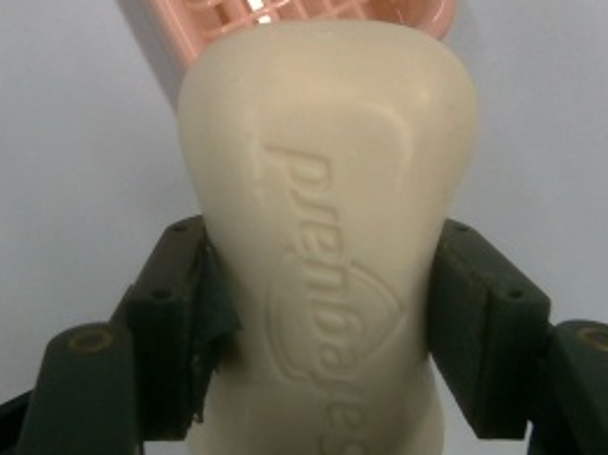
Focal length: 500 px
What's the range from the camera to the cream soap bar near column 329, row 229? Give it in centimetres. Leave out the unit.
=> 8.1
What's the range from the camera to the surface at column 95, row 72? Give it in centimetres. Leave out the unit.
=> 16.6
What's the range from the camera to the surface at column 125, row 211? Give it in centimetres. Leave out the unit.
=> 17.0
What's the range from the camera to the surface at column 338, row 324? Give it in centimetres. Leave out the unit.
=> 8.4
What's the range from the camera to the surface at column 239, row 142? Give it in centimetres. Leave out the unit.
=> 7.9
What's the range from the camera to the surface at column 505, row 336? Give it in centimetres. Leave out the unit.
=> 7.6
